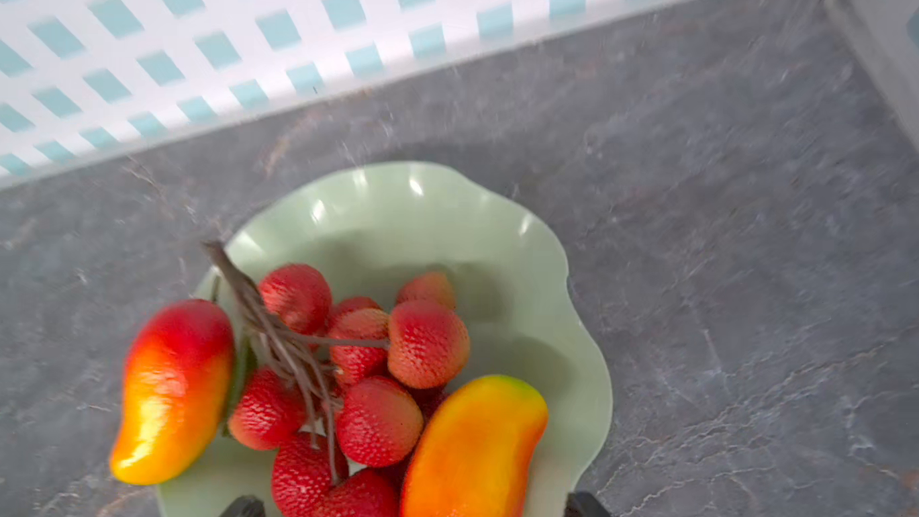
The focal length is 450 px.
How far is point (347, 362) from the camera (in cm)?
21.3
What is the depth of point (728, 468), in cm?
21.7
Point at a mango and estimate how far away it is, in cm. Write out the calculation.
Position in the image: (468, 471)
Endpoints: (410, 466), (524, 496)
Size in pixels = √((524 − 410)² + (496 − 466)²) = 118 px
Physical size ≈ 4.6 cm
Depth = focal length × physical size / size in pixels = 450 × 4.6 / 118 = 17.5 cm
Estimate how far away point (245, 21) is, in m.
0.38
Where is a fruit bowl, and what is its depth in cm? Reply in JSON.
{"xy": [396, 219], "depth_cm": 27.4}
